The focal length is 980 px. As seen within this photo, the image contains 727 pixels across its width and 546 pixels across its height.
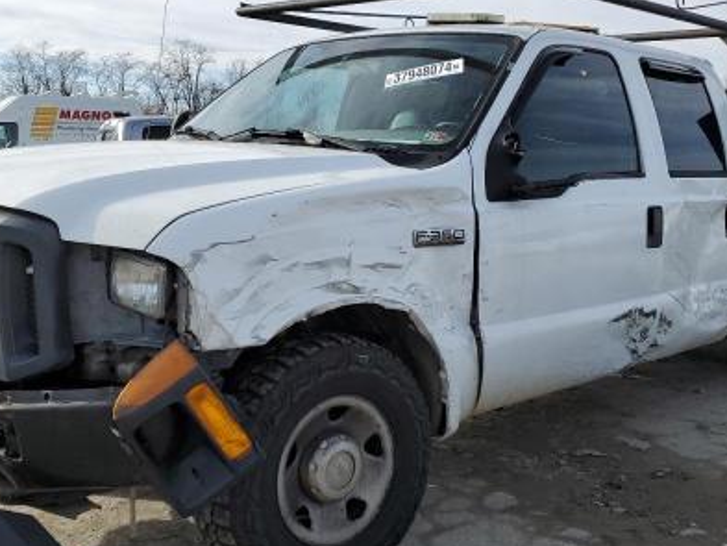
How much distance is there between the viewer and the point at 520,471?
178 inches

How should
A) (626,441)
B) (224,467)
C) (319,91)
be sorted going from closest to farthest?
1. (224,467)
2. (319,91)
3. (626,441)

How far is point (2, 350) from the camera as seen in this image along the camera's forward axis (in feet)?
9.06

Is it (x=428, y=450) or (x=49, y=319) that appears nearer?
(x=49, y=319)

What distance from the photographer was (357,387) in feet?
10.3

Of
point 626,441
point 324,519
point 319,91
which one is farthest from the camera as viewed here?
point 626,441

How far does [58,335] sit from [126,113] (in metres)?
23.8

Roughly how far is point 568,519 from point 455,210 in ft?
4.65

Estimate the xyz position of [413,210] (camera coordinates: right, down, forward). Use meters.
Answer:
(0.17, -0.21, 3.35)

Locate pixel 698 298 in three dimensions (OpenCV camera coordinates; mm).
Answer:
(1678, 130, 4865)

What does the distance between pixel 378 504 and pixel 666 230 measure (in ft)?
6.80

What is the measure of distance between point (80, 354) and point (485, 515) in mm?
1893

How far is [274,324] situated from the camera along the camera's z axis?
9.51ft

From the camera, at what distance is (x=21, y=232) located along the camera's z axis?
2.75 metres

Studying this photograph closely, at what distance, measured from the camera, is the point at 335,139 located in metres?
3.76

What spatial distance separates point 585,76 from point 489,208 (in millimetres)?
1013

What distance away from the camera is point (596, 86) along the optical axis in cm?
433

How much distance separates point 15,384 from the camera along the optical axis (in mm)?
2815

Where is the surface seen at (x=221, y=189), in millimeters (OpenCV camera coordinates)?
(-431, -252, 2982)

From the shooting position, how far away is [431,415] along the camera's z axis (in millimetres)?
3592

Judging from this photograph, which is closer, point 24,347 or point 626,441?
point 24,347

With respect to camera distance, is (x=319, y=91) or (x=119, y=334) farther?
(x=319, y=91)

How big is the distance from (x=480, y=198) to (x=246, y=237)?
1.08 metres
